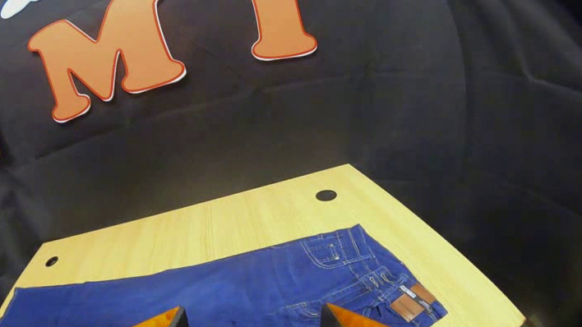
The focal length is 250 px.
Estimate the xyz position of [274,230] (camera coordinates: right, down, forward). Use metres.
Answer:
(-0.025, 0.116, 0.372)

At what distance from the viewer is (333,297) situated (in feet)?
0.797

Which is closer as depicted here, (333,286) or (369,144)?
(333,286)

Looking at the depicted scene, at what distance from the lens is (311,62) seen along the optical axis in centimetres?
39.6

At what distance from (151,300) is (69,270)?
246mm

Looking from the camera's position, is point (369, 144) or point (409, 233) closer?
point (409, 233)

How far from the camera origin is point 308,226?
14.79 inches

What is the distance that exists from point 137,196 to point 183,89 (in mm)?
254

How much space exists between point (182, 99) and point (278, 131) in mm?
177

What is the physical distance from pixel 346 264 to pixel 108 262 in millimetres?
396

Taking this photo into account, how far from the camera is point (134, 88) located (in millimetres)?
320

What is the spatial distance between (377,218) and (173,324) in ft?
1.151

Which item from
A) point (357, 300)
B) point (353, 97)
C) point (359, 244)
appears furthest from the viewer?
point (353, 97)

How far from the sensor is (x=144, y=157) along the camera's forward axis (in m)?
0.384

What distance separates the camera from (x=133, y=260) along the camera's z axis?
319 mm

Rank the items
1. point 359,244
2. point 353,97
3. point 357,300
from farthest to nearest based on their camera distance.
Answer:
point 353,97 > point 359,244 > point 357,300

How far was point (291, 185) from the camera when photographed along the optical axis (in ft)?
1.612

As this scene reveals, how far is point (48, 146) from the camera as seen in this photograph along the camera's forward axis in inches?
11.32

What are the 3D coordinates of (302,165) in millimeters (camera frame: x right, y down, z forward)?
(22, 4, 503)

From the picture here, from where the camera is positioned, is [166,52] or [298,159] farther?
[298,159]

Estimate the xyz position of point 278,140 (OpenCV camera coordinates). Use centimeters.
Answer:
(-2.2, -4.7, 45.8)

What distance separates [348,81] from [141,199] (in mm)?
475

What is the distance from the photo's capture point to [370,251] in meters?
0.312
